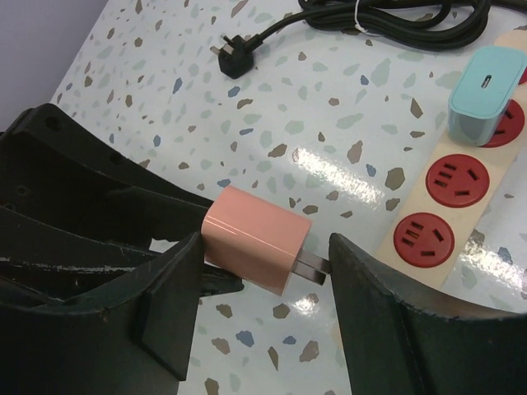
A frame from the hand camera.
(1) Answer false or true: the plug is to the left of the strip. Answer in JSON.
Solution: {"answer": "true"}
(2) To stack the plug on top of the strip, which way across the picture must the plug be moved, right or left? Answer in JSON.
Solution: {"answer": "right"}
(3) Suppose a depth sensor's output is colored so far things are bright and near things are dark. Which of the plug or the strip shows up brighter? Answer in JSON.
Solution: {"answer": "the strip"}
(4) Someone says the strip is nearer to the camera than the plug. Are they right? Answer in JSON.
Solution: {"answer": "no"}
